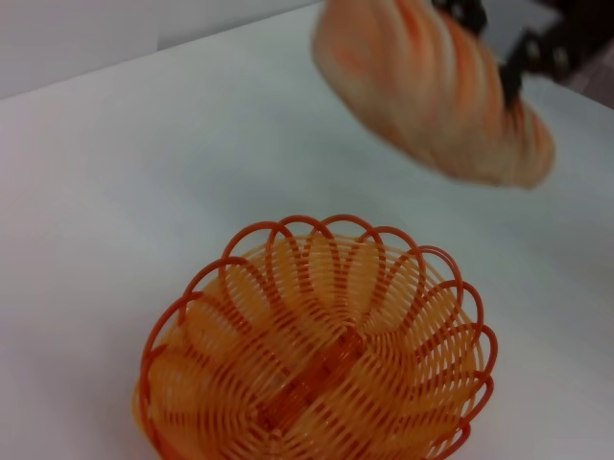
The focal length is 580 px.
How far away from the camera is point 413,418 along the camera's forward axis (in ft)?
0.865

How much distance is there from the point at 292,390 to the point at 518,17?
24.27 inches

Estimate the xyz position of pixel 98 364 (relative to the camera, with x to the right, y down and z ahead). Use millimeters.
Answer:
(-91, 60, 266)

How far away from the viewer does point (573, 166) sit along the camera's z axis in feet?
1.780

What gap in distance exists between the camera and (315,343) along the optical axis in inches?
11.49

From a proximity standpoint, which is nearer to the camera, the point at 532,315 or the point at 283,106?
the point at 532,315

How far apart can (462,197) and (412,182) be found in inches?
1.61

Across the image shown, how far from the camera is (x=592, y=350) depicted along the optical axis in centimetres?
35.5

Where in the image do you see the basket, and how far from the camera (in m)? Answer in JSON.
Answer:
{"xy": [318, 344], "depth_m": 0.292}

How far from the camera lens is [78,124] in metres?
0.403

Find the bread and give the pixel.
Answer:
[432, 92]

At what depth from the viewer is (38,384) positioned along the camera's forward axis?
0.826ft

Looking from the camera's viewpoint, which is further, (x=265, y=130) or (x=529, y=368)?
(x=265, y=130)

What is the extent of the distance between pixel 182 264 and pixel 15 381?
104 millimetres

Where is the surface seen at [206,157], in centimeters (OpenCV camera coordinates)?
(-6.6, -5.3, 41.1)

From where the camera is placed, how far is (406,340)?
1.011 feet

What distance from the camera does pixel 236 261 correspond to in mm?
274

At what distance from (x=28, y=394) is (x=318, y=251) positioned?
15.1 cm

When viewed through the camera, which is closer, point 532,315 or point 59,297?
point 59,297
